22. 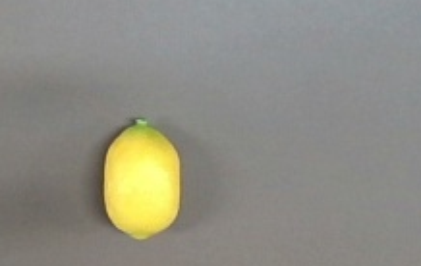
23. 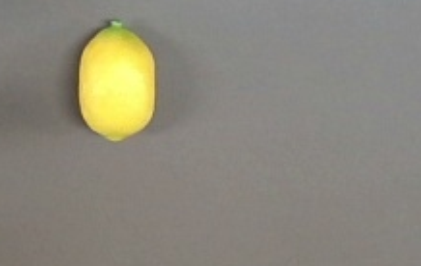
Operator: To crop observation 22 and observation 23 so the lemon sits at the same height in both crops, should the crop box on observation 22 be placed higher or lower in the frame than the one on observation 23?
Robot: Lower
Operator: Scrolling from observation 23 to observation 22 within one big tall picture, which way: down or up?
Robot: Up
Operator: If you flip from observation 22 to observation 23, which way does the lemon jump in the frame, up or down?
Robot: Up
